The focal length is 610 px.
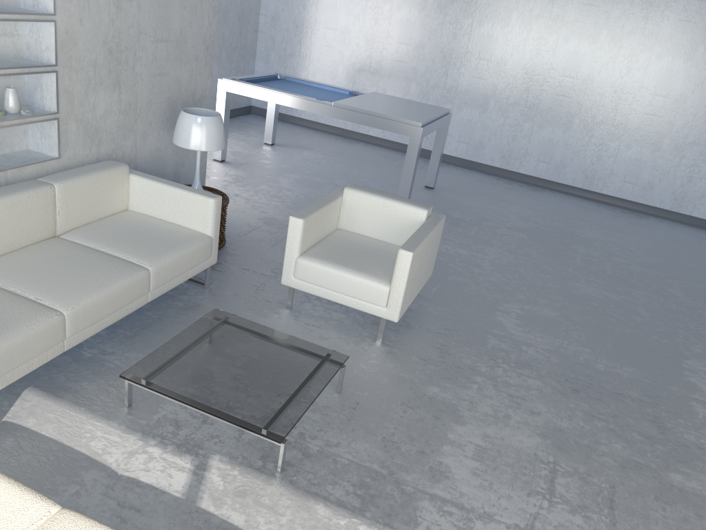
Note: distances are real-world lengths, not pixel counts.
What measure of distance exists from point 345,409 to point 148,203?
179cm

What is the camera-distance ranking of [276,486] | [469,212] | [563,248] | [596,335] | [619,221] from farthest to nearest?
[619,221] → [469,212] → [563,248] → [596,335] → [276,486]

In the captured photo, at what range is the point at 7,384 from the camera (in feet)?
8.04

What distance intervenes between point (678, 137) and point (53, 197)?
6401mm

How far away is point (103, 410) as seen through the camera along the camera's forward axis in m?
2.65

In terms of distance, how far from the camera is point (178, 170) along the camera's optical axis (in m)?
4.56

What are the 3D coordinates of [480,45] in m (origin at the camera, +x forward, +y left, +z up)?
(7.22, -1.51, 2.59)

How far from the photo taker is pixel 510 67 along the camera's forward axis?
7.18 metres

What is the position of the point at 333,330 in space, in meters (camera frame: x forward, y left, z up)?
(3.58, 0.12, -0.38)

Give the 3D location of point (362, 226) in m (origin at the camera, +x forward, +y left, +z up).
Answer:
(3.99, -0.07, 0.25)

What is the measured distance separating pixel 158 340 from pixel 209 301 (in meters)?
0.52

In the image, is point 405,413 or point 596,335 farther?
point 596,335

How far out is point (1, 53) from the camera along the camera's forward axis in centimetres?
316

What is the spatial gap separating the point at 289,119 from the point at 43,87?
17.3 ft

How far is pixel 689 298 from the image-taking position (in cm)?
498

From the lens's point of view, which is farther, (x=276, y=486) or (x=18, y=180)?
(x=18, y=180)

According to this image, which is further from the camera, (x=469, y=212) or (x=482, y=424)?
(x=469, y=212)

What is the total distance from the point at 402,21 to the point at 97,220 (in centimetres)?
520

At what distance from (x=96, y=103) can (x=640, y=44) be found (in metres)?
5.73

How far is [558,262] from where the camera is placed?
17.2 ft

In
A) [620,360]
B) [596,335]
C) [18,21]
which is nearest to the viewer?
[18,21]

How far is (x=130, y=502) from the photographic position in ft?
7.32

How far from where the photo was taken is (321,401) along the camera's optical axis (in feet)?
9.69
